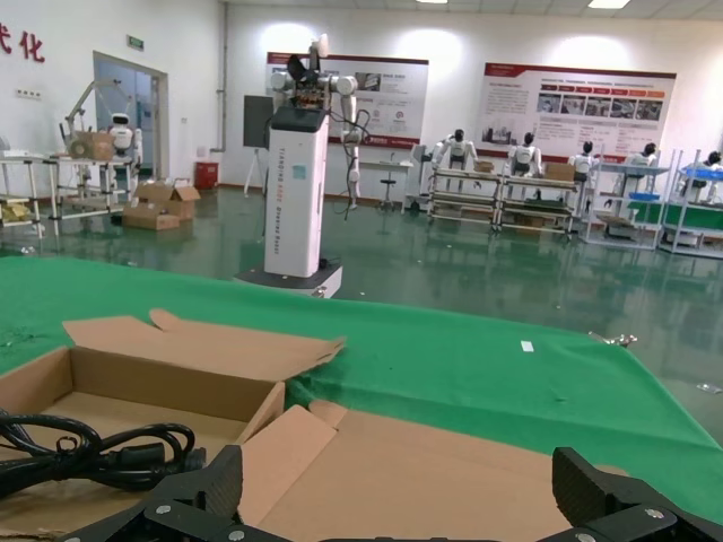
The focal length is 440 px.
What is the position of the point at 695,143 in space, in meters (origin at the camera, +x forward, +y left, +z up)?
(5.814, -4.404, 1.727)

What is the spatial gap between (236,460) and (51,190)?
5.35 metres

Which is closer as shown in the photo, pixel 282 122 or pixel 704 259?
pixel 282 122

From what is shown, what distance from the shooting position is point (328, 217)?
573.6cm

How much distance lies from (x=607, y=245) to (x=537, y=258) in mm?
1399

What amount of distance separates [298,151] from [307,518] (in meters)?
2.35

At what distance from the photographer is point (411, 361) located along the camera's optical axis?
2.036 feet

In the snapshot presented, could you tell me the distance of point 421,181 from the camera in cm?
633.3

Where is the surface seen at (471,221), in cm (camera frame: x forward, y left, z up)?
(615.4, -149.6, 72.1)

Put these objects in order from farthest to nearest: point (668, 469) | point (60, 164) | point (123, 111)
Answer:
point (123, 111) → point (60, 164) → point (668, 469)

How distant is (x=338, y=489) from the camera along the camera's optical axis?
1.174 feet

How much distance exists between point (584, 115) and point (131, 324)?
22.044 ft

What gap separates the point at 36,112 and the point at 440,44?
16.253ft

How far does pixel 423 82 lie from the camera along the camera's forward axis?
243.99 inches

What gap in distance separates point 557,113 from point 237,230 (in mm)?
4554

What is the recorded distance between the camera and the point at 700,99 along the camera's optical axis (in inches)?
225.38

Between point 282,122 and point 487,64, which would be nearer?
point 282,122

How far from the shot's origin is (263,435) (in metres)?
0.36

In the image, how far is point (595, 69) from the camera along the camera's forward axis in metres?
5.86

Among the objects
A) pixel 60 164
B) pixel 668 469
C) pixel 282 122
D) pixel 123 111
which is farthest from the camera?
pixel 123 111

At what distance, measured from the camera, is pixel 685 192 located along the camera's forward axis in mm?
5196

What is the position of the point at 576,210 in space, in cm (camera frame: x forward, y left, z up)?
(576.5, -278.5, 82.8)

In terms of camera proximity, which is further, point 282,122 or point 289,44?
point 289,44
